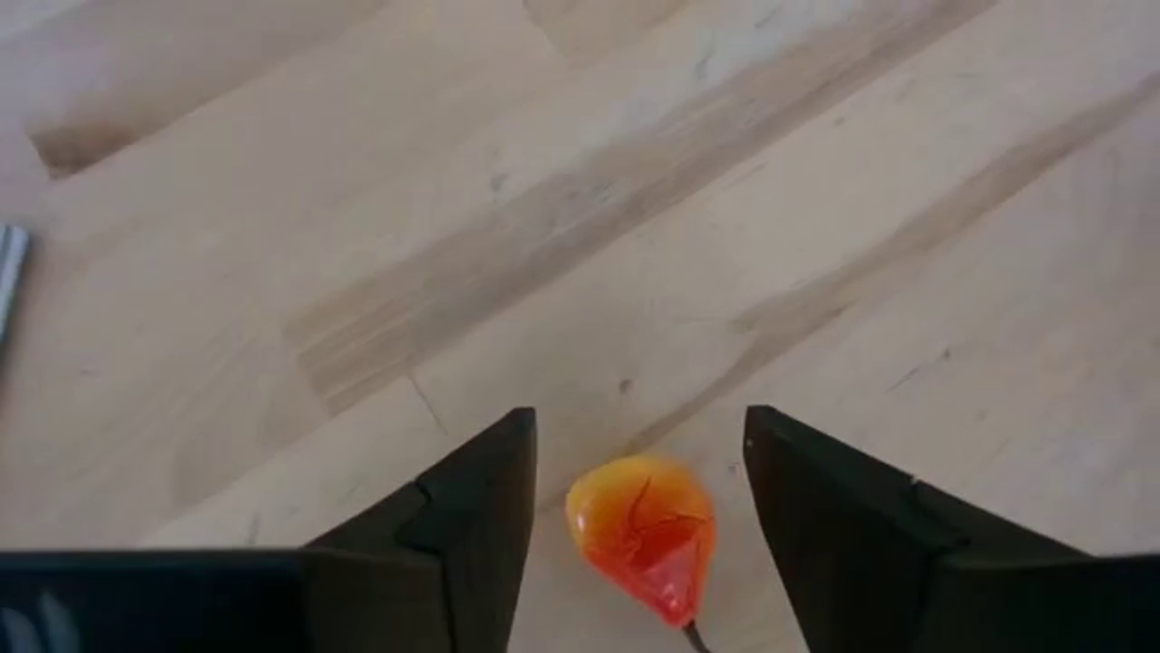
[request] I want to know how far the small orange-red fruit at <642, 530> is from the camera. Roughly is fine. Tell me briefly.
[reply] It's roughly 11 cm from the lens.
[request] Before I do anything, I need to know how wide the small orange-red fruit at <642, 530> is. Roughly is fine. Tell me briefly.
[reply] Approximately 3 cm.
